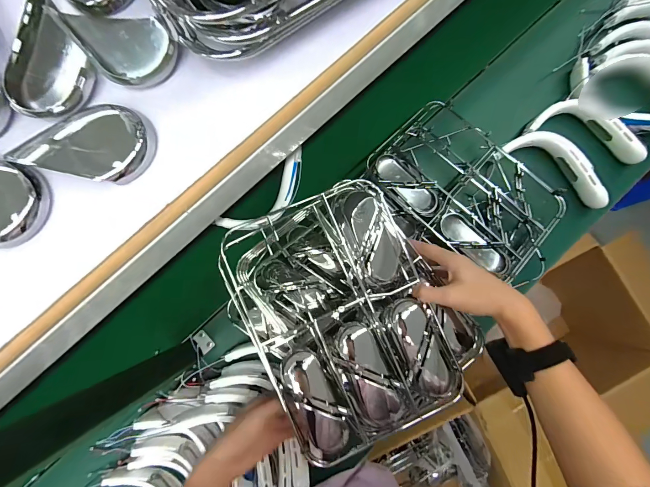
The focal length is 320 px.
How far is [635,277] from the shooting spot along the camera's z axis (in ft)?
3.298

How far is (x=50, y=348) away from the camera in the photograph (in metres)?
0.222

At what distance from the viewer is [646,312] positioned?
101.2cm

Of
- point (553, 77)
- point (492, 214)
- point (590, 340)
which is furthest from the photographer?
point (590, 340)

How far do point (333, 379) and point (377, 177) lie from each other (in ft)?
1.145

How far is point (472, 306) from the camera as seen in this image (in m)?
0.383

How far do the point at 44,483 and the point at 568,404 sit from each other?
0.998 meters

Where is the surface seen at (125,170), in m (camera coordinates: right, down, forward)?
(-0.119, -0.044, 0.192)

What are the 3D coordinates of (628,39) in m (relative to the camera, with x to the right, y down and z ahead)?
(0.651, -0.440, 0.658)

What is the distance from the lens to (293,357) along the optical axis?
426 millimetres

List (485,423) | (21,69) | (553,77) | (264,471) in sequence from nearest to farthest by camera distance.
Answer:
(21,69) < (264,471) < (553,77) < (485,423)

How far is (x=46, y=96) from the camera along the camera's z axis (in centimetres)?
19.8

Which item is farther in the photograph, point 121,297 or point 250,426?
point 250,426

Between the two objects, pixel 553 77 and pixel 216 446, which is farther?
pixel 553 77

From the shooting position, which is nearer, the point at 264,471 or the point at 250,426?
the point at 250,426

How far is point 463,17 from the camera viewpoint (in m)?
0.692

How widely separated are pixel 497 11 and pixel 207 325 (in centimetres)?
90.6

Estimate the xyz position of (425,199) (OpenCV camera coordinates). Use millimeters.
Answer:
(184, -82, 575)

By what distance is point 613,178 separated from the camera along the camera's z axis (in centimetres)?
65.3

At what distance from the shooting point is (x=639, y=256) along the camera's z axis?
1007mm

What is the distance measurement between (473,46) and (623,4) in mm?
327

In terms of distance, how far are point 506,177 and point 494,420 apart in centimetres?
71.9

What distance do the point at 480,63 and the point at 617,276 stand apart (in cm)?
88.0
